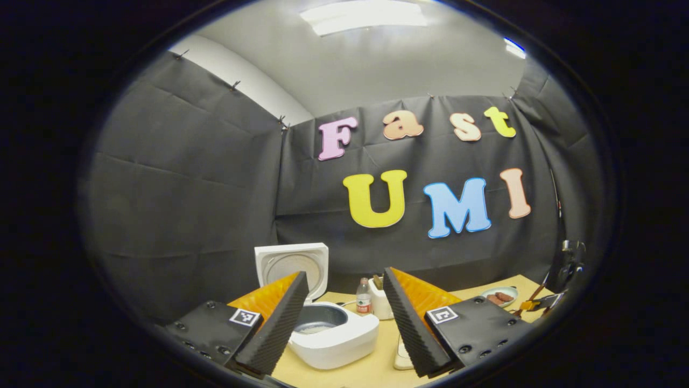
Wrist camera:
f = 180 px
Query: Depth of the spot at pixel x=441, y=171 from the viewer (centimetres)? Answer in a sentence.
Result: The estimated depth of the spot at pixel x=441, y=171 from the camera is 83.4cm.
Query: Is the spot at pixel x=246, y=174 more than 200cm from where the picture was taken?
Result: no
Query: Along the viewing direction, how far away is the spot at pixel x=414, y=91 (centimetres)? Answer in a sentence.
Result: The range from the camera to the spot at pixel x=414, y=91 is 208.1cm.
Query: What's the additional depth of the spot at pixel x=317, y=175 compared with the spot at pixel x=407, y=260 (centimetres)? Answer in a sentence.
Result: The depth gap between the spot at pixel x=407, y=260 and the farther spot at pixel x=317, y=175 is 33.3cm.
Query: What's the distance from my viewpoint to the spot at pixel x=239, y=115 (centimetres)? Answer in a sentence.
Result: The camera sees the spot at pixel x=239, y=115 at a depth of 88.7cm.
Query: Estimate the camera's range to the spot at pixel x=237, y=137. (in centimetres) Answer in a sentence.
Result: The distance between the lens and the spot at pixel x=237, y=137 is 88.8cm.
